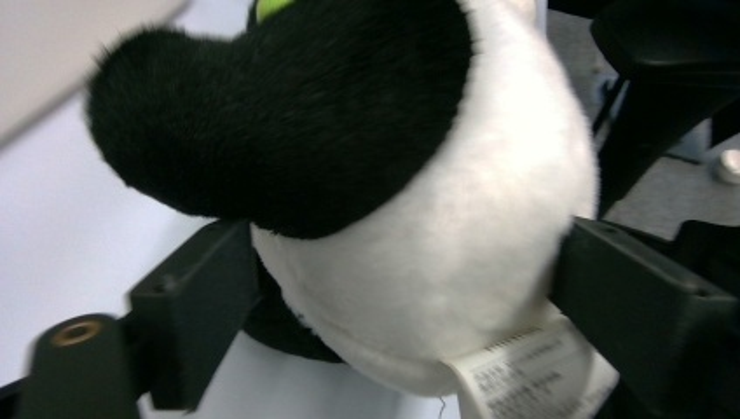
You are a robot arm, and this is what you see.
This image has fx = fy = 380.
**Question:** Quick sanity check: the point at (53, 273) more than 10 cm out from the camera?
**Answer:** Yes.

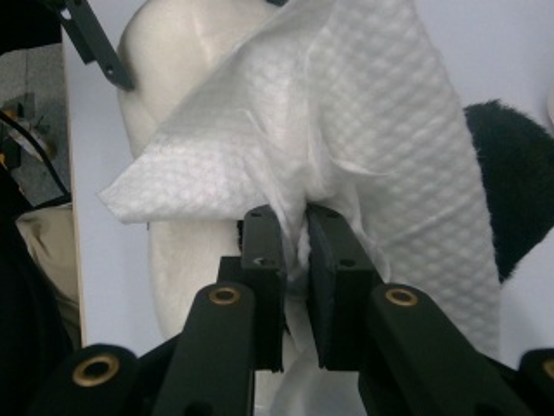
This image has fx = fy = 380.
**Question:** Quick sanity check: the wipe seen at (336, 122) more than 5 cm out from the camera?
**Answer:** Yes.

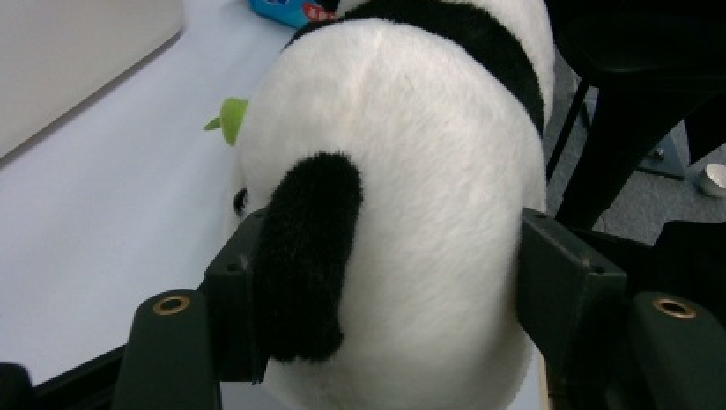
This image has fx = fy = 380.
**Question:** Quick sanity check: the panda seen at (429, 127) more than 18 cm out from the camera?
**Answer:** No.

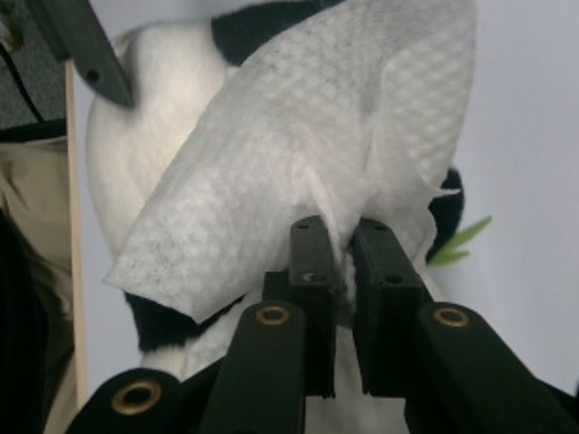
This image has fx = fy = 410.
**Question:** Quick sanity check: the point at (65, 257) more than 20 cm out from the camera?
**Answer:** Yes.

